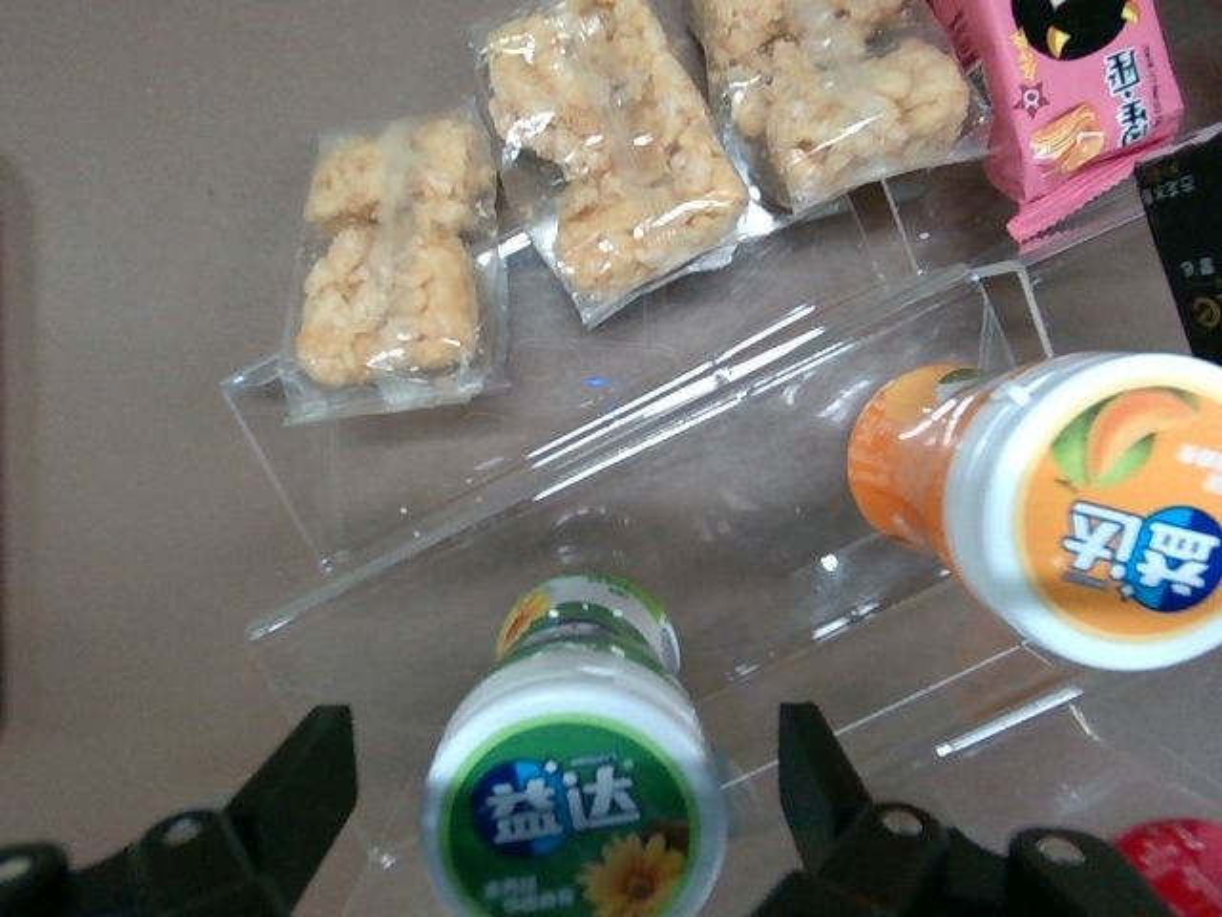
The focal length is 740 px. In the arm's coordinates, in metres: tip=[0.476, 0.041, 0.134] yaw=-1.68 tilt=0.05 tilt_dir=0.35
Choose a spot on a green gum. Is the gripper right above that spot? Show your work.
Green gum: at (575, 793)
Where the gripper would land: (573, 712)
Error right in the picture: about 0.003 m
Error up in the picture: about -0.002 m
Picture right, in the arm's axes = (cos(yaw), sin(yaw)) = (cos(-1.68), sin(-1.68)) = (-0.109, -0.994)
Picture up, in the arm's axes = (-sin(yaw), cos(yaw)) = (0.994, -0.109)
Move = error right * picture right + error up * picture up = 0.003 * (-0.109, -0.994) + (-0.002) * (0.994, -0.109) = (-0.002, -0.003) m
Goal = tip + move = (0.476, 0.041) + (-0.002, -0.003) = (0.474, 0.038) m
Distance to move = sqrt((-0.002)^2 + (-0.003)^2) = 0.004 m
Lined up (within 0.02 m)? 0.004 < 0.02, so yes
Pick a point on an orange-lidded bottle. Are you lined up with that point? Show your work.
Orange-lidded bottle: at (1058, 505)
Where the gripper would land: (573, 712)
Error right in the picture: about 0.084 m
Error up in the picture: about 0.046 m
Picture right, in the arm's axes = (cos(yaw), sin(yaw)) = (cos(-1.68), sin(-1.68)) = (-0.109, -0.994)
Picture up, in the arm's axes = (-sin(yaw), cos(yaw)) = (0.994, -0.109)
Move = error right * picture right + error up * picture up = 0.084 * (-0.109, -0.994) + 0.046 * (0.994, -0.109) = (0.037, -0.089) m
Goal = tip + move = (0.476, 0.041) + (0.037, -0.089) = (0.513, -0.048) m
Distance to move = sqrt(0.037^2 + (-0.089)^2) = 0.096 m
Lined up (within 0.02 m)? 0.096 >= 0.02, so no
